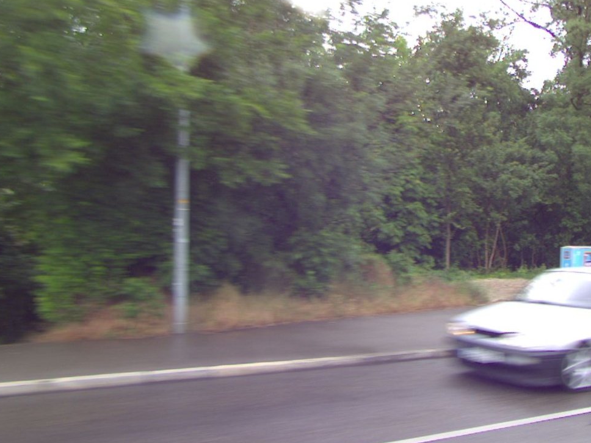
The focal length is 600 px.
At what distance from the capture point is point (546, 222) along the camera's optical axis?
2701 cm

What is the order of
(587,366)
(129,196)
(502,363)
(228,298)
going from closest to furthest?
(587,366), (502,363), (129,196), (228,298)

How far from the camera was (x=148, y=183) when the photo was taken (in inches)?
415

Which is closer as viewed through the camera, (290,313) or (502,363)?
(502,363)

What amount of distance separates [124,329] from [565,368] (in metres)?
6.51

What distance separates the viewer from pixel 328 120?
12478 mm

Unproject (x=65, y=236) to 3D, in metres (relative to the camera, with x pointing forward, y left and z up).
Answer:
(10.08, 3.65, -0.25)

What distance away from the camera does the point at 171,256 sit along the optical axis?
10.5 m

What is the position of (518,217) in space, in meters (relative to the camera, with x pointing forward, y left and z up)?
(26.41, -10.11, 0.19)

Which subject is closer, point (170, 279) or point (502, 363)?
point (502, 363)

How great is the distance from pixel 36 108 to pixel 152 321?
3.51 metres

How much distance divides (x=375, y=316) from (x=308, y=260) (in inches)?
74.7

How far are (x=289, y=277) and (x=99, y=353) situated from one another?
3.93 meters

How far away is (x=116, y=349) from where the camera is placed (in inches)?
393

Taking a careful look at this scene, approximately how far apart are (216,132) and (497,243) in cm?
2062

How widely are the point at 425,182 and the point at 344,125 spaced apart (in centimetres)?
1082

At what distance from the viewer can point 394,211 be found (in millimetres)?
22918

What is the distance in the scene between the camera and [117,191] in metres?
10.1

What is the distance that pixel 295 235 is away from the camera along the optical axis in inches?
493

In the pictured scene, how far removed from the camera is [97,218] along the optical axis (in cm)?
1013

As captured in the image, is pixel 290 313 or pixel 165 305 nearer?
pixel 165 305

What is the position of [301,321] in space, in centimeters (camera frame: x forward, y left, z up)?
(1077, -12, -173)

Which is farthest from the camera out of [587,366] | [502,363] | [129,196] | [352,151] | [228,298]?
[352,151]
